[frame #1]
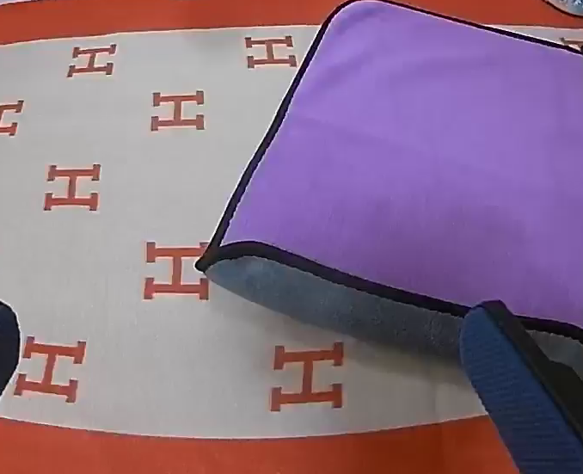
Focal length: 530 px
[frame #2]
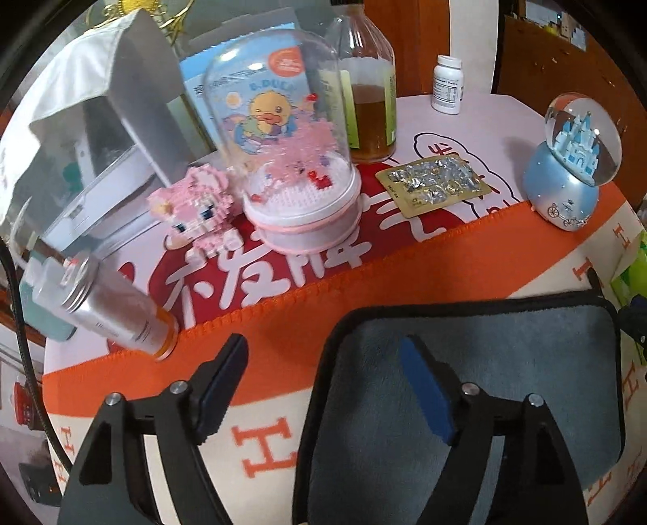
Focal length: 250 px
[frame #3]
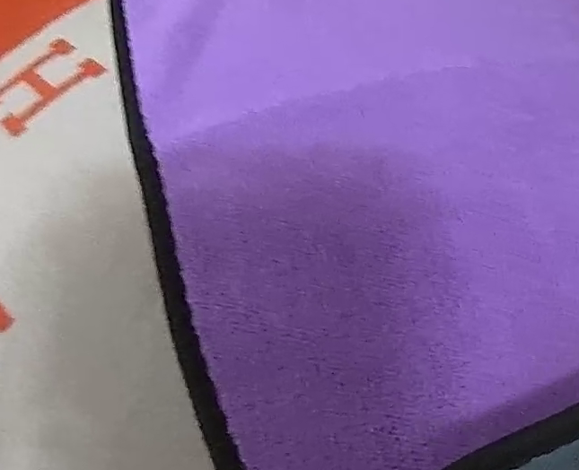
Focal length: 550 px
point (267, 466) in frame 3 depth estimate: 133 millimeters.
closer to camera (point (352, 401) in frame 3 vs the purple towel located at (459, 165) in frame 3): Point (352, 401) in frame 3.
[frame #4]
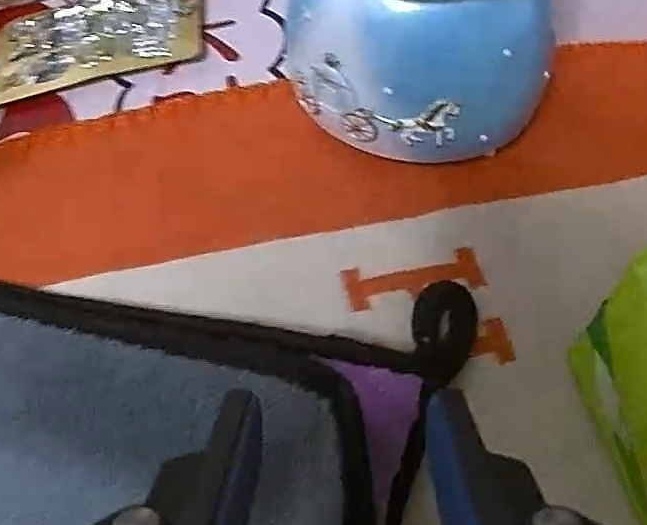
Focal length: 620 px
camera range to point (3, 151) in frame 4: 244 millimeters.
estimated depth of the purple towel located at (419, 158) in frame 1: 421 millimeters.
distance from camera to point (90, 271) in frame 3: 170 millimeters.
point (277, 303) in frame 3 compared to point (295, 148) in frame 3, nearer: Point (277, 303) in frame 3.
